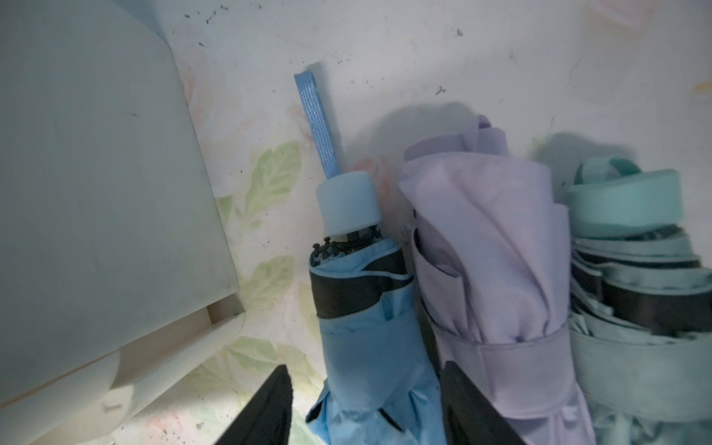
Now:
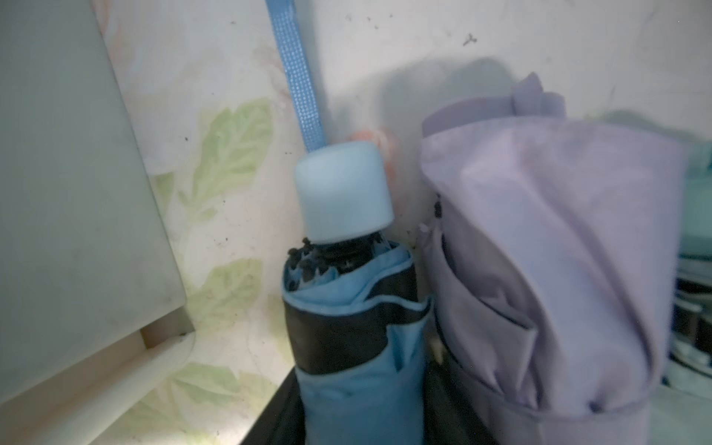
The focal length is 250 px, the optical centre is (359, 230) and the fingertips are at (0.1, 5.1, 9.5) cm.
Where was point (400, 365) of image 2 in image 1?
[390, 317]
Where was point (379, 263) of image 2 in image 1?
[373, 249]
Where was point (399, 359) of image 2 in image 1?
[390, 313]
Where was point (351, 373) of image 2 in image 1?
[353, 317]
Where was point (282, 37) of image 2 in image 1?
[307, 103]
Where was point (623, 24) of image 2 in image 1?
[555, 72]
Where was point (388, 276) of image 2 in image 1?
[380, 258]
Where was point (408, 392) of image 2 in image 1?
[397, 337]
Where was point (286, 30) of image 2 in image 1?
[309, 99]
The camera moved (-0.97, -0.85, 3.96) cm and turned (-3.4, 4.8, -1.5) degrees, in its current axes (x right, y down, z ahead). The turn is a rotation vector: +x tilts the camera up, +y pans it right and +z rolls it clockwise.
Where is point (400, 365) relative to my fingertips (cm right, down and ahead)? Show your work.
In image 1: (390, 317)
Lens distortion: small
Without the rotation = (390, 317) rotated by (3.4, -4.8, 1.5) degrees = (366, 301)
Shift in y = 301 - 365 = -64 px
Pixels from centre = 301 - 230 = 71 px
Depth = (focal length * move down - pixels from centre * move ahead) / shift = (250 * (-0.85) - 71 * 3.96) / (-64) = (-212.5 - 281.16) / (-64) = -493.66 / (-64) = 7.7 cm
Right of the camera ~ 1.3 cm
Down from the camera ~ 3.9 cm
Offset = (right, down, depth) - fingertips = (1.3, 3.9, 7.7) - (0.1, 5.1, 9.5) = (1.2, -1.2, -1.8) cm
Is that point where the fingertips would close? no
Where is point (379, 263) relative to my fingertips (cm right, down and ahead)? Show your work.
In image 1: (373, 249)
Lens distortion: small
Without the rotation = (373, 249) rotated by (3.4, -4.8, 1.5) degrees = (352, 234)
Shift in y = 234 - 263 = -29 px
Pixels from centre = 234 - 230 = 4 px
Depth = (focal length * move down - pixels from centre * move ahead) / shift = (250 * (-0.85) - 4 * 3.96) / (-29) = (-212.5 - 15.84) / (-29) = -228.34 / (-29) = 7.9 cm
Right of the camera = (x - centre x) * depth / focal length = (379 - 359) * 7.9 / 250 = 0.6 cm
Down from the camera = (y - centre y) * depth / focal length = (263 - 230) * 7.9 / 250 = 1.0 cm
Offset = (right, down, depth) - fingertips = (0.6, 1.0, 7.9) - (0.1, 5.1, 9.5) = (0.5, -4.1, -1.6) cm
Is that point where the fingertips would close? no
